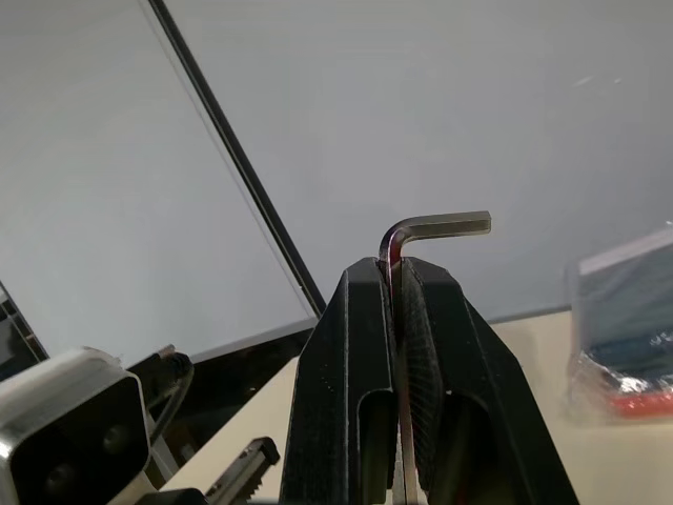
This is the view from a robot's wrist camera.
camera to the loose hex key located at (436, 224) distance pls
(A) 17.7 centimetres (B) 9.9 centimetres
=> B
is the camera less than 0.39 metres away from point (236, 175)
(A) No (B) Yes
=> A
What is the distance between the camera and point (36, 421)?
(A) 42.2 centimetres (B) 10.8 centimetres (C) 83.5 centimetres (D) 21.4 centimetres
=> B
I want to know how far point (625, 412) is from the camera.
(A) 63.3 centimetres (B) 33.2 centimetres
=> B
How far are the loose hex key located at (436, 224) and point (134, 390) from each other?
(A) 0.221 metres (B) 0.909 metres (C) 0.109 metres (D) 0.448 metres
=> C
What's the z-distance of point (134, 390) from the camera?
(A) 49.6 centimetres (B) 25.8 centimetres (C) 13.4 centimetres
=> C
